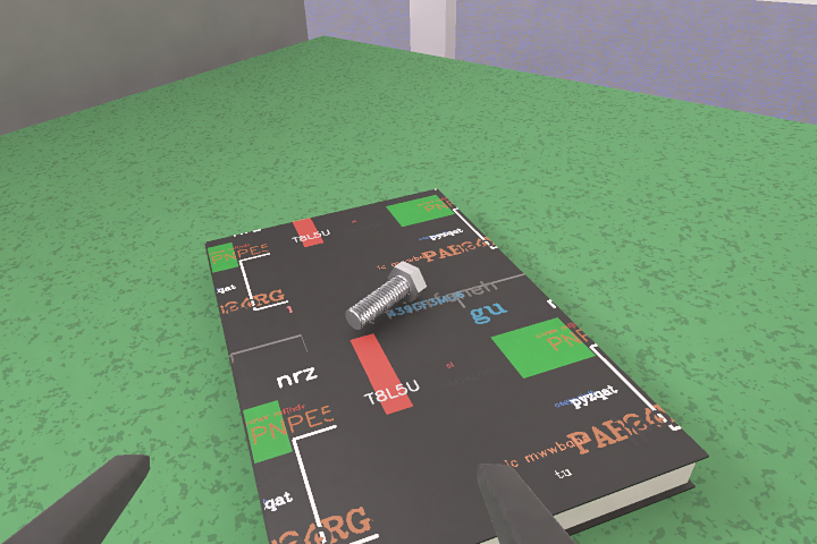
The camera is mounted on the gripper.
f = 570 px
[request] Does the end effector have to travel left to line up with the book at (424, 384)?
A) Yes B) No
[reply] B) No
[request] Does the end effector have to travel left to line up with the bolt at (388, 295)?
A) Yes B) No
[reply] B) No
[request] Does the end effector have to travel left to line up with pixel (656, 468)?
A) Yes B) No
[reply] B) No
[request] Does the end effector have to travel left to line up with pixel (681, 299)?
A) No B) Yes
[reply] A) No
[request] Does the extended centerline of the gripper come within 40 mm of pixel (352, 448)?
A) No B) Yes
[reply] B) Yes
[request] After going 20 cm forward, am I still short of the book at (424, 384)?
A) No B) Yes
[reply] A) No
